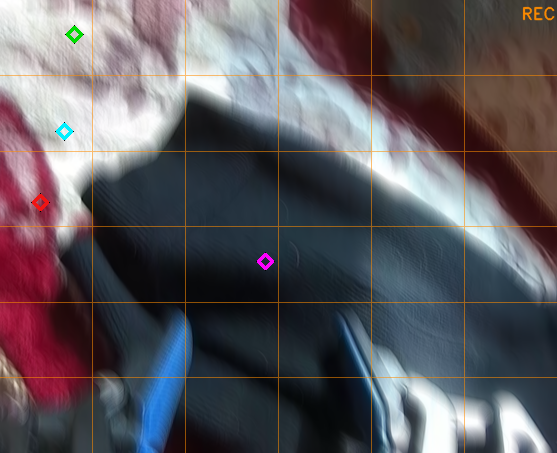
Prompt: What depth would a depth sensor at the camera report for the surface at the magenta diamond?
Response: 12.2cm.

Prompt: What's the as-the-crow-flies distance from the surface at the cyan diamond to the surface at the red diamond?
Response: 5.1cm.

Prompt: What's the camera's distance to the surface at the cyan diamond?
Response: 16.8cm.

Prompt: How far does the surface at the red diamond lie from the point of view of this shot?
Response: 14.6cm.

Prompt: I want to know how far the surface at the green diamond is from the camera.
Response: 16.1cm.

